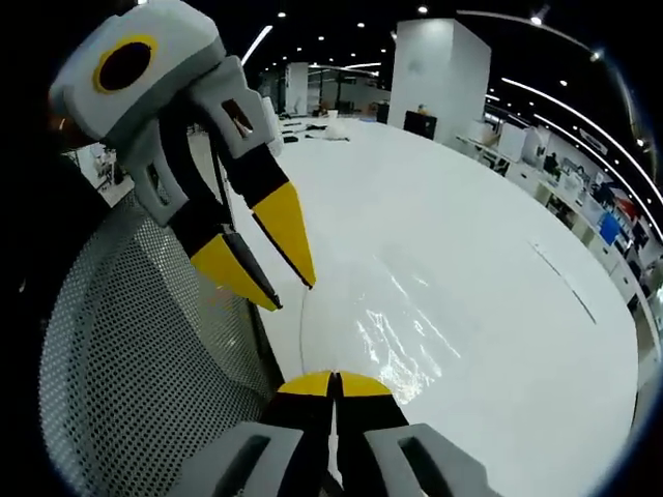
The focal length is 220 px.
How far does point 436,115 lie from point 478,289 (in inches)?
97.92

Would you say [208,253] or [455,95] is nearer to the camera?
[208,253]

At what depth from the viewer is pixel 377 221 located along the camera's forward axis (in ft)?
1.18

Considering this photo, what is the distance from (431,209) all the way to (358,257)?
9.13 inches

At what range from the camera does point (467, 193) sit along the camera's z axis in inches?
20.44

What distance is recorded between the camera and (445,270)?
0.28 m

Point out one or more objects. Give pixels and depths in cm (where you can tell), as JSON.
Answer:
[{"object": "bag", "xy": [398, 342], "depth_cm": 20.4}, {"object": "perforated metal basket", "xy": [135, 342]}]

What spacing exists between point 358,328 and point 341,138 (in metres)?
0.82

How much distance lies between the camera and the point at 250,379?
0.17m

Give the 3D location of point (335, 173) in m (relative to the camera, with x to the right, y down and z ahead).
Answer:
(0.007, -0.221, 0.504)

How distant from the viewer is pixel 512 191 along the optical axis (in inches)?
25.90

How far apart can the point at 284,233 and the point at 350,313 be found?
6.06 inches

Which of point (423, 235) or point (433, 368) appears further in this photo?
point (423, 235)

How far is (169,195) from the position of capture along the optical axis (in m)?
0.08

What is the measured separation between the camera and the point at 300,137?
0.81 meters

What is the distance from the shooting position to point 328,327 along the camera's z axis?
214mm

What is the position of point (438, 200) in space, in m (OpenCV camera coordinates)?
(0.245, -0.146, 0.447)

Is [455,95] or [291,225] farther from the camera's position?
[455,95]
